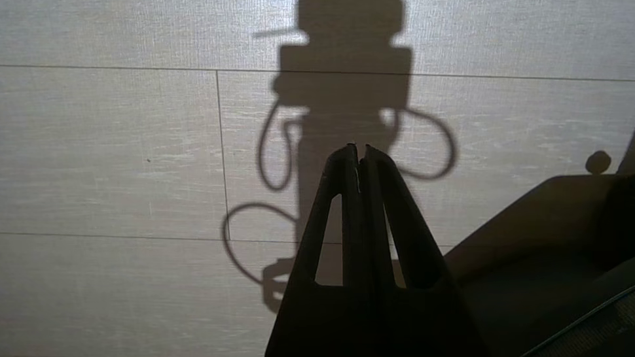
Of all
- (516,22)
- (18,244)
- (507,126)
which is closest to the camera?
(516,22)

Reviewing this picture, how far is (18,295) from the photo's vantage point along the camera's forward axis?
546mm

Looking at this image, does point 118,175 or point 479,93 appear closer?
point 479,93

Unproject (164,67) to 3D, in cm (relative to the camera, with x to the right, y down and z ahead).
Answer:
(-15.1, -11.0, 41.9)

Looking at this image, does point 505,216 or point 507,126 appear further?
point 505,216

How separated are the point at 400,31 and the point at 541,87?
153 millimetres

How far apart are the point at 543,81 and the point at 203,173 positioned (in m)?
0.361

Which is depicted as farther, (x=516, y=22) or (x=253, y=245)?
(x=253, y=245)

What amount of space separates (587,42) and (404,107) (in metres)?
0.182

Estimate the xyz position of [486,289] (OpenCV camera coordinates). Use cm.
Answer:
(18.7, 12.2, 46.6)

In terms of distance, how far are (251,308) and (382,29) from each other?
0.366 meters

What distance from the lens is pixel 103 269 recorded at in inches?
20.57

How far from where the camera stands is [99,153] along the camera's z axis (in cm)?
45.8

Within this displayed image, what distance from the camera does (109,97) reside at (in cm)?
43.3

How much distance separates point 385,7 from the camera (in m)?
0.392

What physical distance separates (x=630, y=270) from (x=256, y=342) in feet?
1.413

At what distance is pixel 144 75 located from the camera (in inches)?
16.64

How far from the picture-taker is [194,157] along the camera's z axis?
1.496 ft

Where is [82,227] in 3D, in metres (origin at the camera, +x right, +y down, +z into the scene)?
(-0.277, 0.058, 0.499)

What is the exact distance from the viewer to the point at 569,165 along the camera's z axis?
0.450 m

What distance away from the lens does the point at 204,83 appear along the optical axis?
0.424m

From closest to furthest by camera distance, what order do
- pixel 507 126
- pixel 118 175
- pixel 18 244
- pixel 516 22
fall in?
1. pixel 516 22
2. pixel 507 126
3. pixel 118 175
4. pixel 18 244

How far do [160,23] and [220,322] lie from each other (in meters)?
0.366
